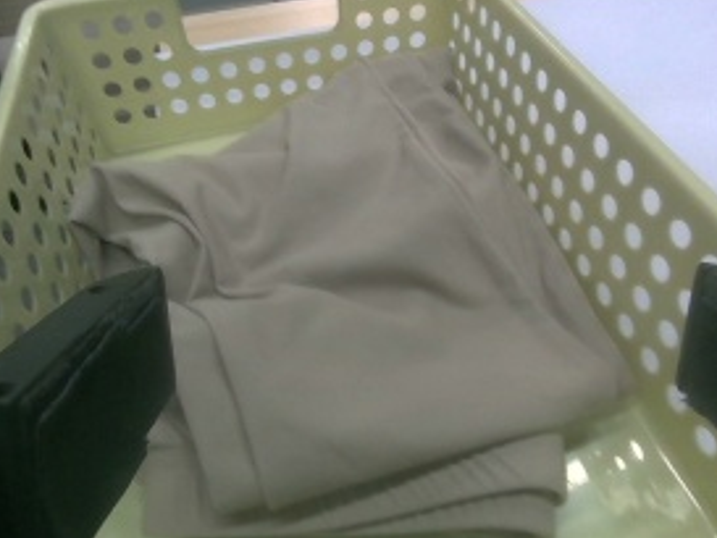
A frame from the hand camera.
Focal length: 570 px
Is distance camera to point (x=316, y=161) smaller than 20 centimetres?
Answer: no
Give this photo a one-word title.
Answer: Laundry
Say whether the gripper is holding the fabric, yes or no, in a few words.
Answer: No, its fingers are apart.
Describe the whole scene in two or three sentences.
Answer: A folded greyish-tan piece of fabric lies in a light green plastic basket with rows of round holes in its sides. Dark gripper fingers show at the left and right edges of the view. A pale surface is visible beyond the basket at the upper right.
